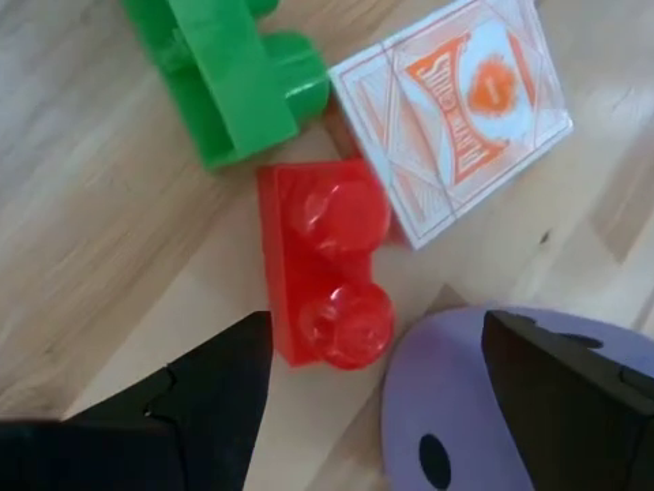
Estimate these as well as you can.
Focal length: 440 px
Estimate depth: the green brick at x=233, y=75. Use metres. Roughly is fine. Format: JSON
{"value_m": 0.11}
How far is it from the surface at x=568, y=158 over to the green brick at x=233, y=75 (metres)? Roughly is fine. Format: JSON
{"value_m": 0.16}
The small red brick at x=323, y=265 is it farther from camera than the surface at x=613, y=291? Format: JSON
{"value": false}
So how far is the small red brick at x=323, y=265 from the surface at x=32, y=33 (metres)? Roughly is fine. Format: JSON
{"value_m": 0.10}
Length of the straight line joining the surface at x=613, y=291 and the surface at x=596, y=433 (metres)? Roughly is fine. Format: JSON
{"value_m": 0.20}
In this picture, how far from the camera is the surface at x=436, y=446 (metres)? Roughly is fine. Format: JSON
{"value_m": 0.14}
